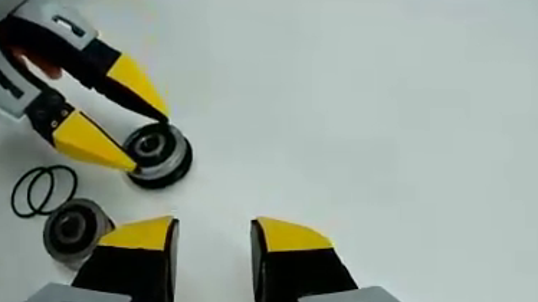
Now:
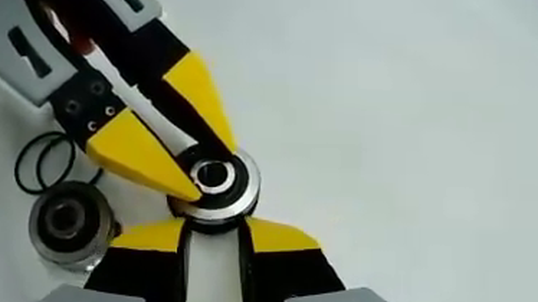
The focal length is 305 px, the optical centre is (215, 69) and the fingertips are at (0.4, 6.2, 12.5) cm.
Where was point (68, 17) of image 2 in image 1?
[35, 52]
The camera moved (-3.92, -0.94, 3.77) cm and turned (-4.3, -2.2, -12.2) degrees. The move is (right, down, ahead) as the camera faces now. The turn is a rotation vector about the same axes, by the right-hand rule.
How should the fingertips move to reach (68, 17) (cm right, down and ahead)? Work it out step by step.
Same point in image 1: (35, 52)
Lens distortion: too large to triangulate
Estimated depth ≈ 14.7 cm
Right of the camera ≈ -7.8 cm
Down from the camera ≈ -2.7 cm
From the fingertips = (right, down, depth) - fingertips = (-7.8, -2.7, 14.7) - (0.4, 6.2, 12.5) = (-8.2, -8.9, 2.2) cm
If I closed now, would that point be between the fingertips? no
